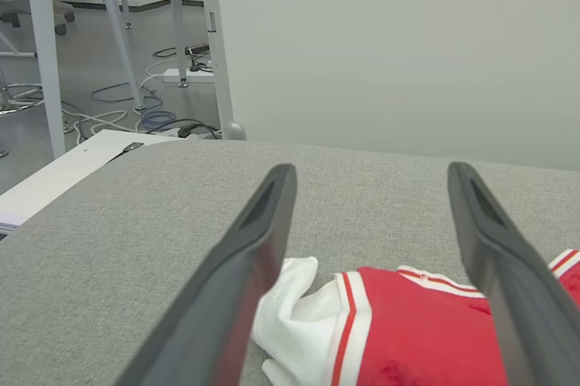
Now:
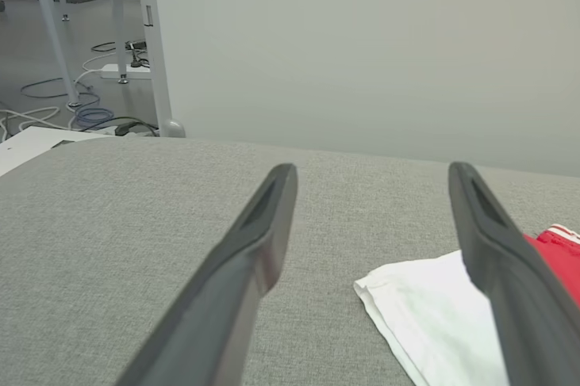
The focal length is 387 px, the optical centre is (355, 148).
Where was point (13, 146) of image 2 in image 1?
[89, 148]
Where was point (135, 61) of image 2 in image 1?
[193, 65]
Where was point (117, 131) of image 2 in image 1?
[180, 132]
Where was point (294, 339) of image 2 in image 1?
hidden
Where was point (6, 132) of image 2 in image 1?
[80, 135]
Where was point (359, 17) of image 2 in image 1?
[419, 14]
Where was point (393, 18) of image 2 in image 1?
[456, 14]
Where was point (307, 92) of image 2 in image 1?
[365, 92]
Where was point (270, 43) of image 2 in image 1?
[328, 45]
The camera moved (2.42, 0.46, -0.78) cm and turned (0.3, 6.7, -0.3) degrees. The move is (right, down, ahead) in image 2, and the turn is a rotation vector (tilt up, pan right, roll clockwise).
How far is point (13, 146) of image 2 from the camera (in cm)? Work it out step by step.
Match in image 1: (89, 148)
Lens distortion: too large to triangulate
Depth ≈ 75.2 cm
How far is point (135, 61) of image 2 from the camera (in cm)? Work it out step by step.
Match in image 1: (193, 65)
Lens distortion: small
Without the rotation = (193, 65) rotated by (-0.3, -6.7, 0.3) degrees = (138, 61)
Disparity in x = 138 - 135 = 3 px, too small to triangulate
Depth ≈ 160.6 cm
